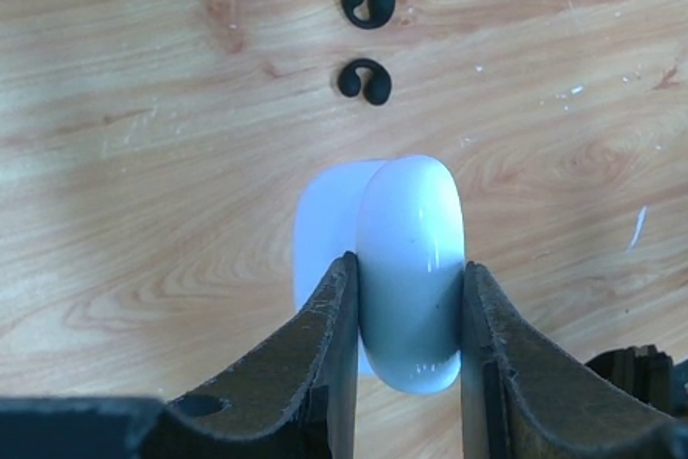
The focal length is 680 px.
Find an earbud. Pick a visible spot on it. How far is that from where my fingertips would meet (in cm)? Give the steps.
Where the fingertips would meet: at (413, 275), depth ≈ 14.9 cm
Earbud: at (377, 87), depth ≈ 34.0 cm
Ahead = object depth − fingertip depth = 34.0 − 14.9 = 19.1 cm
Right of the fingertips ≈ -2.0 cm
Down from the fingertips ≈ -7.2 cm
Straight-line distance = √(ahead² + right² + down²) = √(19.1² + (-2.0)² + (-7.2)²) = 20.5 cm
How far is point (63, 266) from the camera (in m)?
0.297
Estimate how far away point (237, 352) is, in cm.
33.8
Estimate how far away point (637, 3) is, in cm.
41.8
